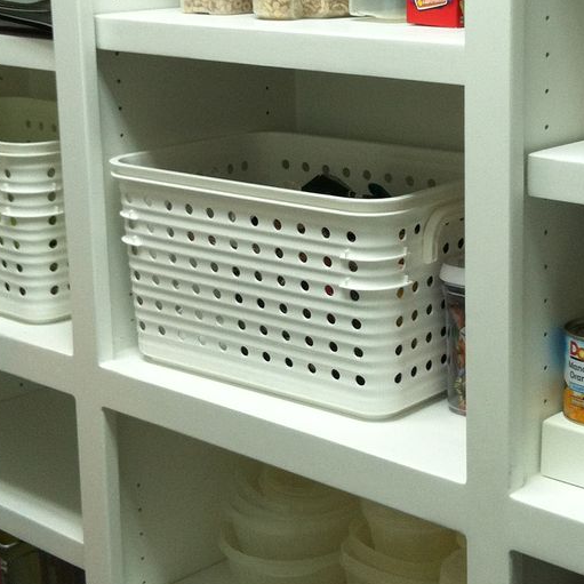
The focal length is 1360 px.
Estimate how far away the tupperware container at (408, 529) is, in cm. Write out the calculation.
Edges: (361, 511), (457, 543)
Physical size ≈ 12.1 cm
Apparent size = √((457 - 361)² + (543 - 511)²) = 101 px
Distance = focal length · physical size / apparent size = 1360 · 12.1 / 101 = 162.9 cm
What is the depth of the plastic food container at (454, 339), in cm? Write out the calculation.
Edges: (452, 264), (454, 412)
Physical size ≈ 15.4 cm
Apparent size = √((454 - 452)² + (412 - 264)²) = 148 px
Distance = focal length · physical size / apparent size = 1360 · 15.4 / 148 = 141.5 cm
